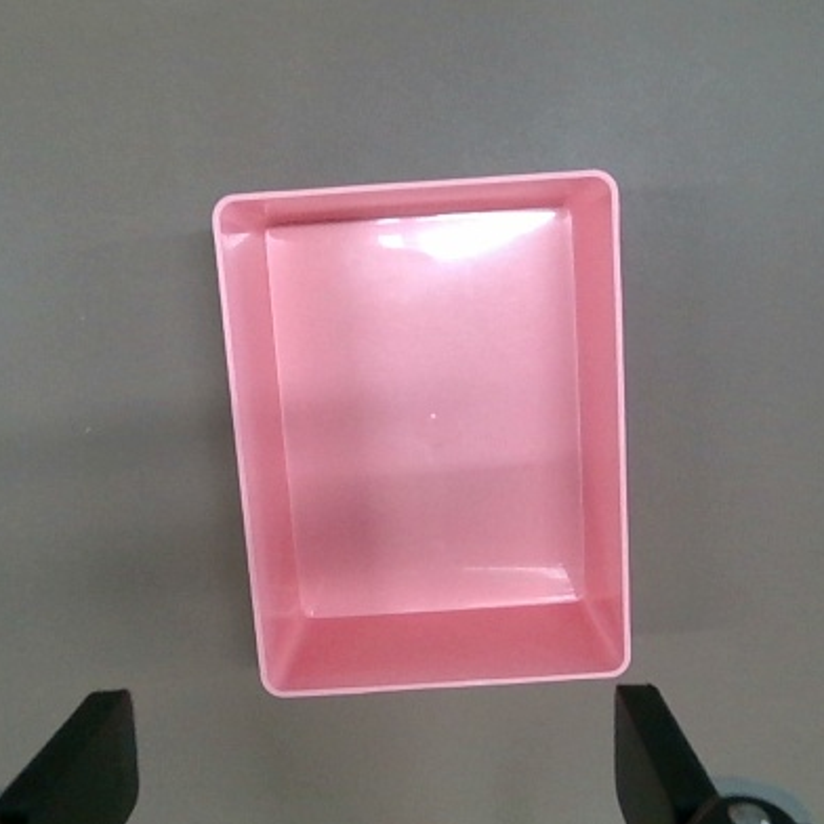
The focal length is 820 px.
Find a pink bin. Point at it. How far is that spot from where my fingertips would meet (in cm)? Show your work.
Where the fingertips would meet: at (376, 700), depth ≈ 16.4 cm
Pink bin: at (421, 333), depth ≈ 59.2 cm
Forward = object depth − fingertip depth = 59.2 − 16.4 = 42.8 cm
Right of the fingertips ≈ 0.5 cm
Down from the fingertips ≈ -11.2 cm
Distance = √(forward² + right² + down²) = √(42.8² + 0.5² + (-11.2)²) = 44.2 cm
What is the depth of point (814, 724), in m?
0.64
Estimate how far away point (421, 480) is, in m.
0.61
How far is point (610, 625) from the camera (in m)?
0.56
